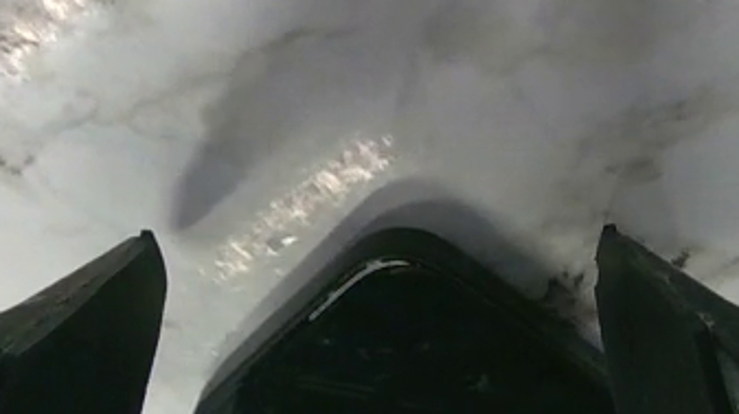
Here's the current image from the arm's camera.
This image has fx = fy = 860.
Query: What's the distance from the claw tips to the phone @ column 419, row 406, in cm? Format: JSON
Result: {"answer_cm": 3.5}
